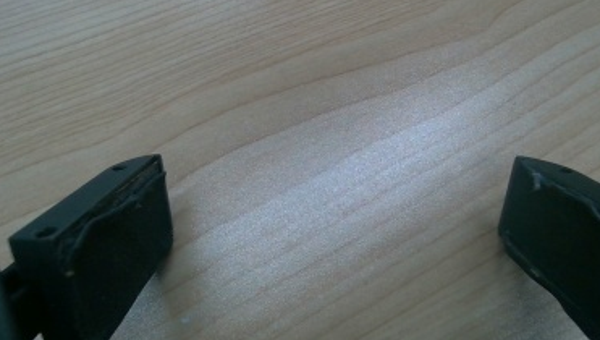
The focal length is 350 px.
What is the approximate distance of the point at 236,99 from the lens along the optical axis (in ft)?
0.430

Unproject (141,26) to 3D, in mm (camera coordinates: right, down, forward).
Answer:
(-65, -59, 147)

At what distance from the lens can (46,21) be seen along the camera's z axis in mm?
150

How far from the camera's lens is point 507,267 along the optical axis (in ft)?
0.359

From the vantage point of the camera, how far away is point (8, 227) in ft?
0.395

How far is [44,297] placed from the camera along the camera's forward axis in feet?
0.207

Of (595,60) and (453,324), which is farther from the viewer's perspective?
(595,60)

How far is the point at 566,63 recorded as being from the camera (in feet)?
0.437

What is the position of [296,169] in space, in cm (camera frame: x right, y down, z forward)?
(-0.1, 0.0, 12.0)

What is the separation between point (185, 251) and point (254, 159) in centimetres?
3.7

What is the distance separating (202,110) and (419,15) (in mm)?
97

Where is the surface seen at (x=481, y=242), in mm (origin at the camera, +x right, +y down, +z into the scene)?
(58, 23, 110)

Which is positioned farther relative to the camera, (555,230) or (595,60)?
(595,60)

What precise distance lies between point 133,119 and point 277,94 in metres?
0.053

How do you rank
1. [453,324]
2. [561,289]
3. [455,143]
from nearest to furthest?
[561,289], [453,324], [455,143]

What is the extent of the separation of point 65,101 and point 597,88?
0.201 metres

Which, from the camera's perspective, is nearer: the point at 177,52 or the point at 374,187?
the point at 374,187

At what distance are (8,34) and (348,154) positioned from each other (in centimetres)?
14.6

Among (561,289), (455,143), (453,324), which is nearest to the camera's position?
(561,289)

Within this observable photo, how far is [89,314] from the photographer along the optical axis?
67 millimetres

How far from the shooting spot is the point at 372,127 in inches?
4.93

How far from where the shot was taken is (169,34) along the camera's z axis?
0.145m
